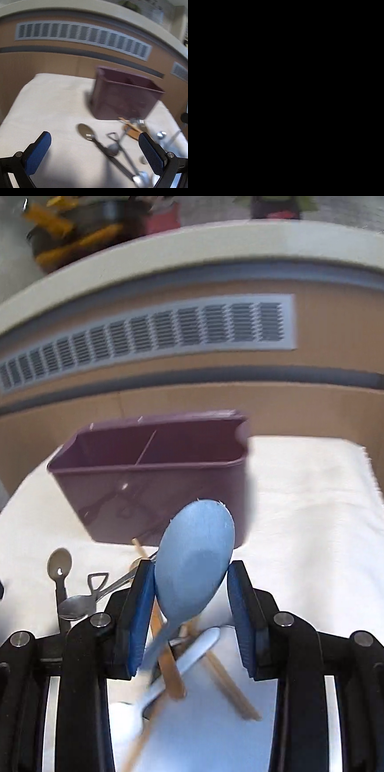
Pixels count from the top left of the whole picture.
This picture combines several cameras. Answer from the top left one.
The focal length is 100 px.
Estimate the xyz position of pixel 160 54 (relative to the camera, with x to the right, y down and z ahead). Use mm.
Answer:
(315, -197, 397)

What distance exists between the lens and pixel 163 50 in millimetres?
386

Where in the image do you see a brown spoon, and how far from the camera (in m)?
(85, 131), 0.206 m

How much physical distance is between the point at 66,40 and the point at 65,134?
33.0 centimetres

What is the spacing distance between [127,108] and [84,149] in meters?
0.137

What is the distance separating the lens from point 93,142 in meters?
0.187

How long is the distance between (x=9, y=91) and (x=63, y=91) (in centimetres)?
37.8

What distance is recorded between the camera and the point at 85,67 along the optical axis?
16.30 inches

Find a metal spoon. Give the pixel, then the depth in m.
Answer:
(112, 148), 0.179 m

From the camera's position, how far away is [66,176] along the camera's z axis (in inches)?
4.64

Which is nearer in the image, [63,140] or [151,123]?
[63,140]

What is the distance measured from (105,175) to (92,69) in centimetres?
37.6

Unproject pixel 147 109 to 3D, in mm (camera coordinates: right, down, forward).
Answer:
(147, 42, 256)

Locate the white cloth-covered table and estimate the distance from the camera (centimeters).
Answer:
[43,105], 24.0 centimeters

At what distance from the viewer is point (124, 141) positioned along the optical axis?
0.661 ft

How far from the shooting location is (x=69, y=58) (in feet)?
1.271

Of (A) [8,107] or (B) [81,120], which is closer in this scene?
(B) [81,120]

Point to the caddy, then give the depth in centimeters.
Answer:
(124, 98), 21.7 centimeters

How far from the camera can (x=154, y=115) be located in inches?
12.04

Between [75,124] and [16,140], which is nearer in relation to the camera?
[16,140]

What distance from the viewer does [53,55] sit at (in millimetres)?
371
